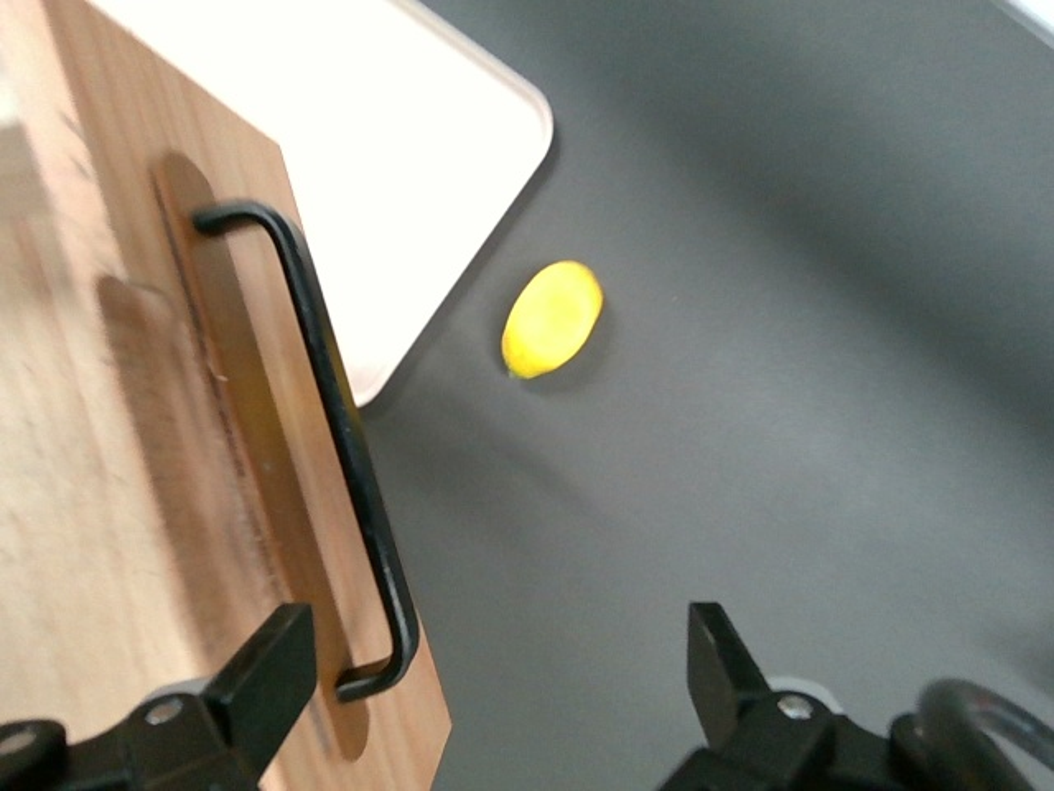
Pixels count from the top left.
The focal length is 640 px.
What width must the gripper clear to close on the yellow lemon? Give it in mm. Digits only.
53

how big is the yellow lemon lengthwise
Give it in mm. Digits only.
86

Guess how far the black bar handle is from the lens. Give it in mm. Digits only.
200

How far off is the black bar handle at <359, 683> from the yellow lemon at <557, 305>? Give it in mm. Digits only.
272

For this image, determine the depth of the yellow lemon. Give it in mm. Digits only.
415

